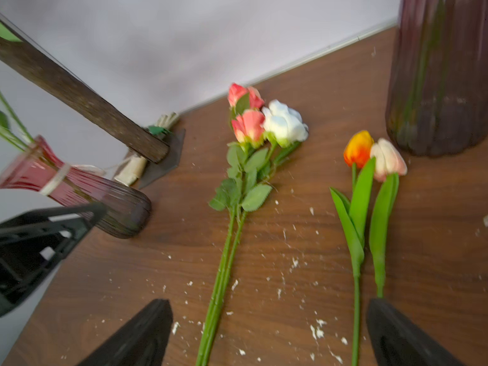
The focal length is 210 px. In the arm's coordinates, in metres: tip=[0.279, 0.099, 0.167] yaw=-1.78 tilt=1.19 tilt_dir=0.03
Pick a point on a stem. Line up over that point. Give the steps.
Stem: at (358, 303)
Where the gripper would land: (348, 344)
Offset right in the picture ≈ 0.017 m
Offset up in the picture ≈ 0.030 m
Picture right, in the arm's axes = (cos(yaw), sin(yaw)) = (cos(-1.78), sin(-1.78)) = (-0.208, -0.978)
Picture up, in the arm's axes = (-sin(yaw), cos(yaw)) = (0.978, -0.208)
Move = offset right × picture right + offset up × picture up = 0.017 × (-0.208, -0.978) + 0.030 × (0.978, -0.208) = (0.026, -0.023) m
New position = tip + move = (0.279, 0.099) + (0.026, -0.023) = (0.305, 0.076) m
Length of the move = √(0.026² + (-0.023)²) = 0.035 m
Lined up before the move (within 0.02 m)? 0.035 ≥ 0.02, so no
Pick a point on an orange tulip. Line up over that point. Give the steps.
Orange tulip: at (356, 154)
Where the gripper would land: (348, 344)
Offset right in the picture ≈ 0.060 m
Offset up in the picture ≈ 0.181 m
Picture right, in the arm's axes = (cos(yaw), sin(yaw)) = (cos(-1.78), sin(-1.78)) = (-0.208, -0.978)
Picture up, in the arm's axes = (-sin(yaw), cos(yaw)) = (0.978, -0.208)
Move = offset right × picture right + offset up × picture up = 0.060 × (-0.208, -0.978) + 0.181 × (0.978, -0.208) = (0.165, -0.096) m
New position = tip + move = (0.279, 0.099) + (0.165, -0.096) = (0.444, 0.003) m
Length of the move = √(0.165² + (-0.096)²) = 0.191 m
Lined up before the move (within 0.02 m)? 0.191 ≥ 0.02, so no
